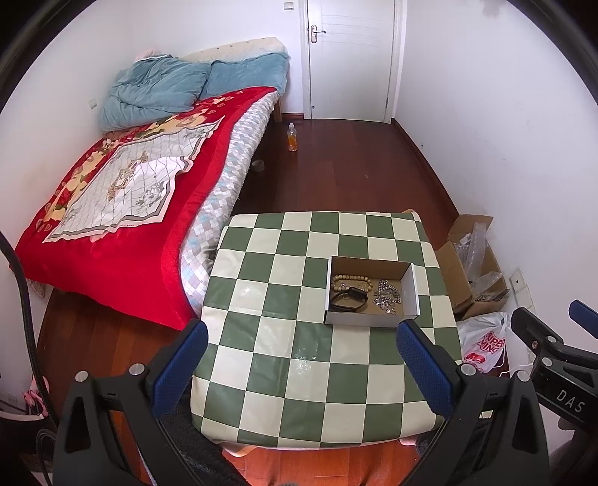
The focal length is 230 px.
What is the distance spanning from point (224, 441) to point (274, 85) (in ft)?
6.985

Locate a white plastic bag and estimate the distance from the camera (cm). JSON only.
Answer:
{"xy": [482, 344], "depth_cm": 62.4}

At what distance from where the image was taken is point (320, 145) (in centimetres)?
176.4

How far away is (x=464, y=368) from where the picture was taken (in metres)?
0.064

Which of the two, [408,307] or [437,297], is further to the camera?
[437,297]

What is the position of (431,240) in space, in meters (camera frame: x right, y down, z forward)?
(0.739, -0.075, 1.149)

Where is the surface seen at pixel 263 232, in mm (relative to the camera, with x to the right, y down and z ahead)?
(-100, -56, 610)

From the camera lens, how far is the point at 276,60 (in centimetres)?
146.6

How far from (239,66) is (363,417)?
2.379 meters

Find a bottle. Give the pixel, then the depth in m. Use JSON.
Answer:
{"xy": [292, 137], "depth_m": 1.633}

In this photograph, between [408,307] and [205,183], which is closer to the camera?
[408,307]

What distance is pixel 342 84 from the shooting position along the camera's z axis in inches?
70.84

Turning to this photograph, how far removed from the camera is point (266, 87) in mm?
1483

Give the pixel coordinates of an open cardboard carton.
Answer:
(471, 277)

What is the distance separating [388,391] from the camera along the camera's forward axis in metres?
0.364

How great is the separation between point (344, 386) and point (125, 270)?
0.637m

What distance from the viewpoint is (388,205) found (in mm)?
1312

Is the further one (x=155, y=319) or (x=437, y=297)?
(x=155, y=319)

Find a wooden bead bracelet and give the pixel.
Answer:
(354, 277)

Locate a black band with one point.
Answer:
(348, 301)

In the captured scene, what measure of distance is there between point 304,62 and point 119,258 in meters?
2.207

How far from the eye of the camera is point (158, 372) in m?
0.066

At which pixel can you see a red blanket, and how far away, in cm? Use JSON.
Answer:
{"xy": [134, 261], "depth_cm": 51.3}
